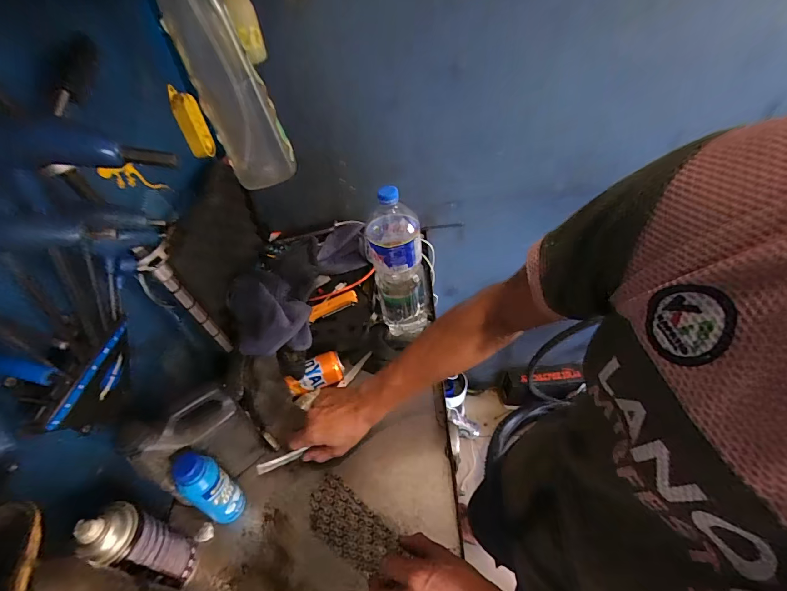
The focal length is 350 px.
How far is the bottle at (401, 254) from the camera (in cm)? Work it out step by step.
Endpoints: (388, 185), (405, 340)
Real span: about 28.3 cm
Apparent span = sqrt((405 - 388)^2 + (340 - 185)^2) = 156 px
Distance from the camera = focal length * real span / apparent span = 350 * 28.3 / 156 = 63.5 cm
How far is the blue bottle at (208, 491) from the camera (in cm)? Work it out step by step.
Endpoints: (175, 453), (236, 519)
Real span: about 12.1 cm
Apparent span = sqrt((236 - 175)^2 + (519 - 453)^2) = 90 px
Distance from the camera = focal length * real span / apparent span = 350 * 12.1 / 90 = 47.1 cm
